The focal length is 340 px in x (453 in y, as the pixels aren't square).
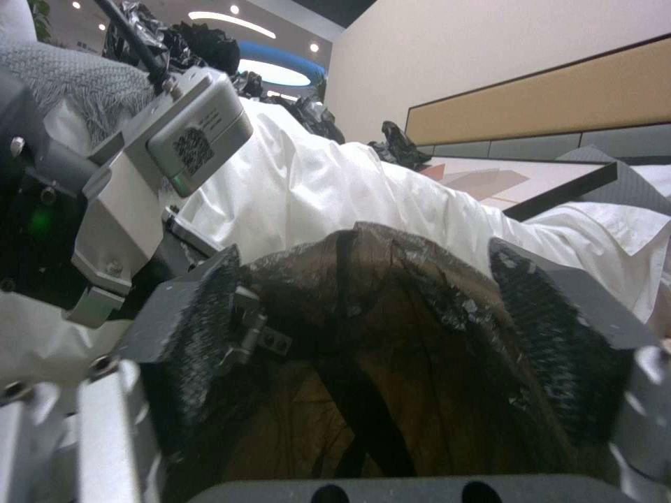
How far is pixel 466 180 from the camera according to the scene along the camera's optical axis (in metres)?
1.01

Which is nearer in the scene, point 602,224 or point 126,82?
point 126,82

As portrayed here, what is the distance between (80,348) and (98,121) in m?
0.22

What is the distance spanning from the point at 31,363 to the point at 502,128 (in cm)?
165.7

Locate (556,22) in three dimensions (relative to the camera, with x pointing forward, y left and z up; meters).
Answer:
(1.373, -0.906, 0.701)

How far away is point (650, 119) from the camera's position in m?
1.04

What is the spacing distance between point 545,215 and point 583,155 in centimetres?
36.5

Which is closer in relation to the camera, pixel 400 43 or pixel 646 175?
pixel 646 175

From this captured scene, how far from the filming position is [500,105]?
5.037ft

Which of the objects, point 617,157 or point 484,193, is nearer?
point 484,193

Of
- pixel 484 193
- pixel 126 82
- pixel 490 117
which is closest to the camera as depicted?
pixel 126 82

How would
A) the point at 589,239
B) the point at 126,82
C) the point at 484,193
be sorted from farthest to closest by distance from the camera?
the point at 484,193 → the point at 589,239 → the point at 126,82

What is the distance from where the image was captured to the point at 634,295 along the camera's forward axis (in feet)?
2.11

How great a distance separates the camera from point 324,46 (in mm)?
3530

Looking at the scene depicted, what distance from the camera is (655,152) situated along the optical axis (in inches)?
40.09

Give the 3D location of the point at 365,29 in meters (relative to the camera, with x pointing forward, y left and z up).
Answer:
(2.849, -0.249, 1.399)

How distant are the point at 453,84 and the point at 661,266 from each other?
1.39 metres

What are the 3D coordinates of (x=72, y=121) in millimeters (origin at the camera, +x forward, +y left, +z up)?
(423, 331, 122)

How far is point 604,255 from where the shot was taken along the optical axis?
655 millimetres

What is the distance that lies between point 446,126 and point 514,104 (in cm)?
41.8

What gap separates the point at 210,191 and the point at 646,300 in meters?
0.80

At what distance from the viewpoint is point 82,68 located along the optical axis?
0.45 metres

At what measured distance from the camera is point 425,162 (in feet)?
4.59
